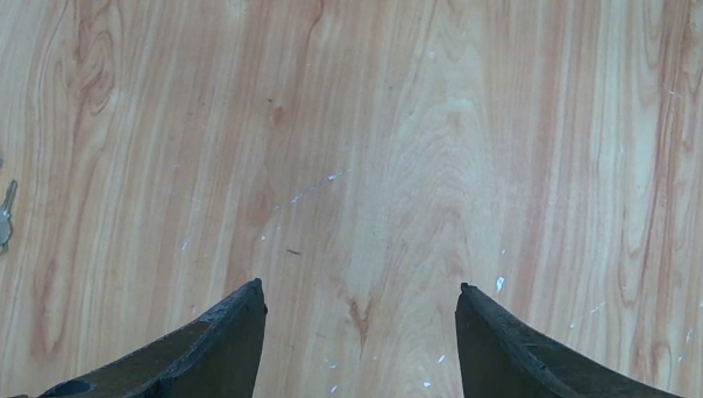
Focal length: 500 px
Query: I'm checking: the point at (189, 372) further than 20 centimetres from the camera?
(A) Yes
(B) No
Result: B
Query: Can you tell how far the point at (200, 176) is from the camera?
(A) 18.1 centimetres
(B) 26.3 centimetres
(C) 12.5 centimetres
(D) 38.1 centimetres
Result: B
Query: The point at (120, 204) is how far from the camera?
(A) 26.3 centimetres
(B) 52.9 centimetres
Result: A
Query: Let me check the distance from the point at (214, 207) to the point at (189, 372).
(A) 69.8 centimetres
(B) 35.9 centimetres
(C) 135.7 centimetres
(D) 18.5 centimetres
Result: D
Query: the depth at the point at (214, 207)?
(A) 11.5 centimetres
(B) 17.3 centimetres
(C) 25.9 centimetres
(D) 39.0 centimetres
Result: C
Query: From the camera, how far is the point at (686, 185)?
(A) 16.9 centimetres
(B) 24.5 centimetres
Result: B
